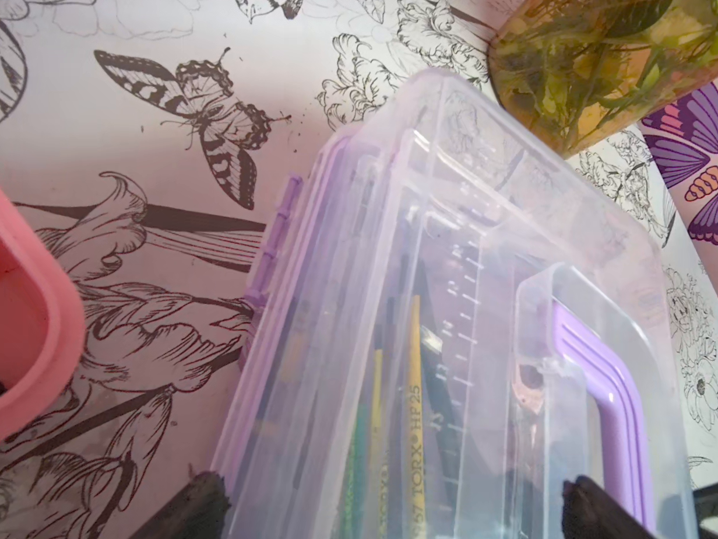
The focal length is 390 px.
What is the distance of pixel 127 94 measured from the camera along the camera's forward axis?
204 mm

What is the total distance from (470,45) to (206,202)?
0.296 m

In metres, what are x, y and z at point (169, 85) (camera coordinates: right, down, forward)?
(-0.097, -0.089, 0.215)

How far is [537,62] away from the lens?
347 mm

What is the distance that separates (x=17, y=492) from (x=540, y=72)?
425 millimetres

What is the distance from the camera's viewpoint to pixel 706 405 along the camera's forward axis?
40.2 cm

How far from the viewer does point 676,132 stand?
0.520 metres

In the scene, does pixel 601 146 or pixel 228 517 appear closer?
pixel 228 517

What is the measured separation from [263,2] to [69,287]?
0.224 m

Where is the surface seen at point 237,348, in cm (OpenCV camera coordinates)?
(-5.7, 3.5, 19.2)

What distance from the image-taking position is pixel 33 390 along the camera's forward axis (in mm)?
101

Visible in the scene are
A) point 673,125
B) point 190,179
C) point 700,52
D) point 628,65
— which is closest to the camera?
point 190,179

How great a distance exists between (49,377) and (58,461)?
7.3 cm

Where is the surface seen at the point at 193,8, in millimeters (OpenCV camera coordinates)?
(-93, -139, 235)

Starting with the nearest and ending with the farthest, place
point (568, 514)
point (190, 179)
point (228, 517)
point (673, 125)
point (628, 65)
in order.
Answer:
1. point (568, 514)
2. point (228, 517)
3. point (190, 179)
4. point (628, 65)
5. point (673, 125)

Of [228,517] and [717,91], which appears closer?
[228,517]

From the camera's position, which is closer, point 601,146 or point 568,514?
point 568,514

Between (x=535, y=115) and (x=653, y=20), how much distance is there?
11.2 centimetres

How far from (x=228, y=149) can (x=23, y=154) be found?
0.083 m

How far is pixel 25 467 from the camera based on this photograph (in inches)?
5.87

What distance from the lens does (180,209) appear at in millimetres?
199

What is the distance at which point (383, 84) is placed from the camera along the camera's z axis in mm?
294

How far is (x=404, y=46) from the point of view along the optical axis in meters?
0.318
